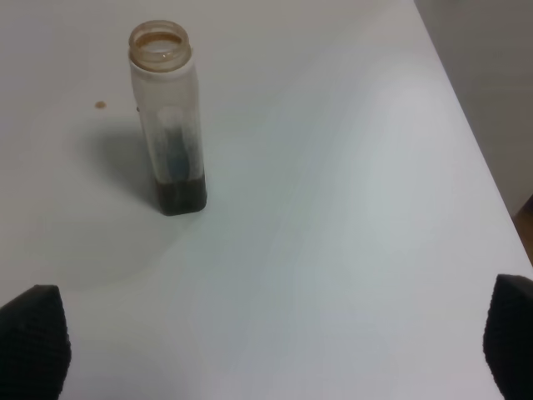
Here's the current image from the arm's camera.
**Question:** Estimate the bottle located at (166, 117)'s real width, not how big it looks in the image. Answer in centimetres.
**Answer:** 3.9 centimetres

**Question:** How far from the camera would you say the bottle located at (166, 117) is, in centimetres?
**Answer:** 32.4 centimetres

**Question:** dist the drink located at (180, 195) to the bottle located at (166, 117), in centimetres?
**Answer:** 8.1 centimetres

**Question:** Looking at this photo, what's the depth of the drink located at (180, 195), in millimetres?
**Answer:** 388 millimetres

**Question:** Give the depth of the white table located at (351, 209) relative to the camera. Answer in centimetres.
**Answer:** 42.8 centimetres

